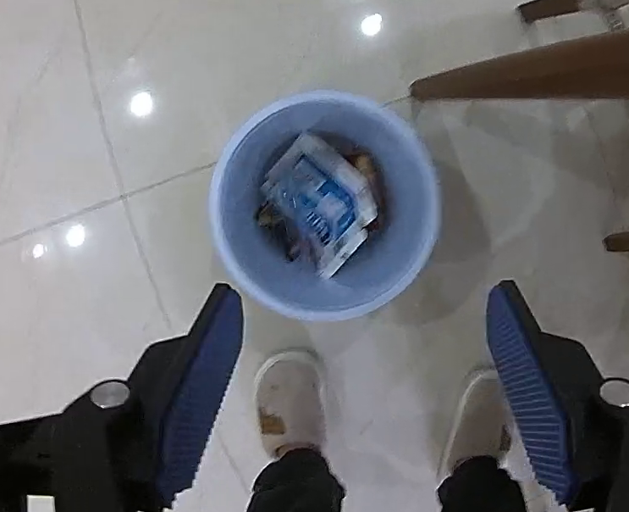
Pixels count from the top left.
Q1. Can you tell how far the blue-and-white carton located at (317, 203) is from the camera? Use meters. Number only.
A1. 0.736

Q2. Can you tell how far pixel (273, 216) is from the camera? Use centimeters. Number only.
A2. 76.2

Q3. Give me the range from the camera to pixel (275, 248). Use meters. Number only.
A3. 0.755

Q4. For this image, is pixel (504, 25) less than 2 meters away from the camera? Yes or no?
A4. Yes

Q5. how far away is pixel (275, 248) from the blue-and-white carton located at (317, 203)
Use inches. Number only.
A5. 3.6

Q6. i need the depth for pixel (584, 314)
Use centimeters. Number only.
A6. 82.4

